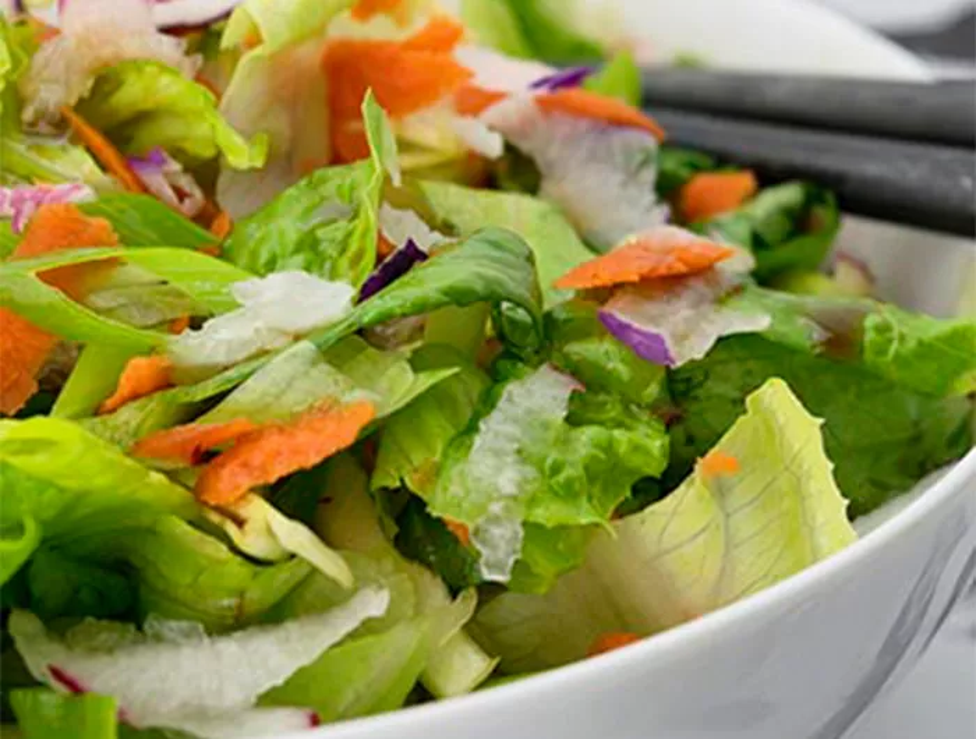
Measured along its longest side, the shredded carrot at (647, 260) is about 1.3 inches.
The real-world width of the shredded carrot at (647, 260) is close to 0.3 inches.
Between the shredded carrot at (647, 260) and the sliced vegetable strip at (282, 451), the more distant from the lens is the shredded carrot.
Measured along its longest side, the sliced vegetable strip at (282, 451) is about 1.2 inches.
